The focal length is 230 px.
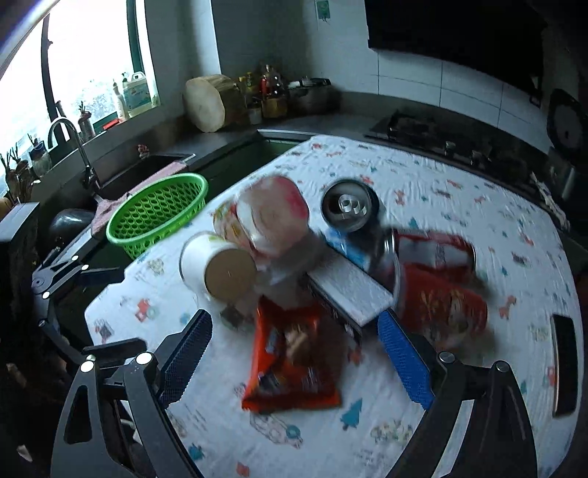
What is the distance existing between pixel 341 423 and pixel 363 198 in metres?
0.216

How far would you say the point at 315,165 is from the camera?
50.1 cm

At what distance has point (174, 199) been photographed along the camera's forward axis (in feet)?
1.839

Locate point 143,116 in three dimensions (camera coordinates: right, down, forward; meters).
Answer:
(-0.748, -0.669, 0.801)

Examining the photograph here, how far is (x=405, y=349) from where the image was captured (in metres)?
0.081

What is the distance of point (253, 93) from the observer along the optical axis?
912 mm

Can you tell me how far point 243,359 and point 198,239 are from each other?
0.137 meters

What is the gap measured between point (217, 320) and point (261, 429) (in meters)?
0.131

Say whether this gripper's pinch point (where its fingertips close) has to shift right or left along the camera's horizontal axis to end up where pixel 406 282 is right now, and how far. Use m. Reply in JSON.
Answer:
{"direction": "right", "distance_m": 0.085}

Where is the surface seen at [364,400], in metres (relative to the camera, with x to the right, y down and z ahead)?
(0.065, 0.136, 0.164)

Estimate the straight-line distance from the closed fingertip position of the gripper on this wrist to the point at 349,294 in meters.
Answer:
0.059

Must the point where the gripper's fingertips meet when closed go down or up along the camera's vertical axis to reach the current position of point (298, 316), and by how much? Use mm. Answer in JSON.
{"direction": "down", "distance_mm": 25}

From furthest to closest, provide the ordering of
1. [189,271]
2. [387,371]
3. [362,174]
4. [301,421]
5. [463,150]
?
[463,150], [362,174], [189,271], [387,371], [301,421]

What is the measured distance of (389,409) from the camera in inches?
6.05

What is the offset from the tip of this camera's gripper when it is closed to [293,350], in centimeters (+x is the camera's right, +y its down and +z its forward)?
(-0.1, 4.7, 4.8)

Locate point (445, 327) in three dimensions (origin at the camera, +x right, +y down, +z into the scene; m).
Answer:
(0.126, 0.064, 0.148)

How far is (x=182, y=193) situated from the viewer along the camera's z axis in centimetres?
55.3

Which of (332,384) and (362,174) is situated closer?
(332,384)

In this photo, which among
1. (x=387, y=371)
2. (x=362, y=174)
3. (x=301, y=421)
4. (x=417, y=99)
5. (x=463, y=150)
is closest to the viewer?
(x=301, y=421)

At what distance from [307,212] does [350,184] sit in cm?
5.7

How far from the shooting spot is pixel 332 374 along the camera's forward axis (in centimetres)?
18.7

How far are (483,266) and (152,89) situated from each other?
4.699 ft

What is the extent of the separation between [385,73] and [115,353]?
1333 mm

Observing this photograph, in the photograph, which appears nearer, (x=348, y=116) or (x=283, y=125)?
(x=283, y=125)

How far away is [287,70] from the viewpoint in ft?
3.438

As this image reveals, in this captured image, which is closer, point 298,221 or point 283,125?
point 298,221

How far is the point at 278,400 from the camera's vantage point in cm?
16.6
